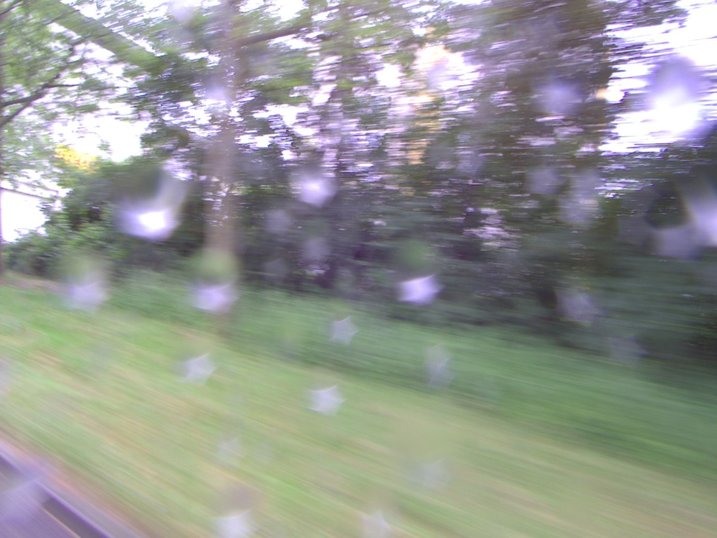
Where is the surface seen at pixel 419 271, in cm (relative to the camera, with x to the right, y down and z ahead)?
(132, 6, 967)

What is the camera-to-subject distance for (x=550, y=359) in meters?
6.80

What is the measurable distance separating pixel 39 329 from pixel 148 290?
3.69m

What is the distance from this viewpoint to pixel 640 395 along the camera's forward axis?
4.73 meters

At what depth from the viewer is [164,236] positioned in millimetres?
15512

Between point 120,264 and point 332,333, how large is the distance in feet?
35.9

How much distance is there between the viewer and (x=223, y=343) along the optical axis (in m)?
6.98

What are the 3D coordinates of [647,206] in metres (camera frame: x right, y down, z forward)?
(5.56, -1.16, 8.66)

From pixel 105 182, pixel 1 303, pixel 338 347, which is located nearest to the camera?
pixel 338 347

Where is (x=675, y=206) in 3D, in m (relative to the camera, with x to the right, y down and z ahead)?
(5.85, -1.10, 8.31)

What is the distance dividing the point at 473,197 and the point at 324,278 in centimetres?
589

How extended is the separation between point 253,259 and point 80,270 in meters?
7.58

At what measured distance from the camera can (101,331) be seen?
6.39 metres

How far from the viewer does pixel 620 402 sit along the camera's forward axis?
4705 mm

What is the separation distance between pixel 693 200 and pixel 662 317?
3783 mm

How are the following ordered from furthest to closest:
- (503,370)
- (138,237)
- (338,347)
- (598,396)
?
(138,237)
(338,347)
(503,370)
(598,396)

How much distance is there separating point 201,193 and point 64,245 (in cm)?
670

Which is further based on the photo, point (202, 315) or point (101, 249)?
point (101, 249)

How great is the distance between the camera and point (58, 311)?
25.6 ft

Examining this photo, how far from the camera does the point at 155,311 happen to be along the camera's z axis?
878cm

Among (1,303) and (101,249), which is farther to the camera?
(101,249)

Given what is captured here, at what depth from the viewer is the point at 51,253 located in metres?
16.3

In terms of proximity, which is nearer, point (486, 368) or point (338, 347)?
point (486, 368)
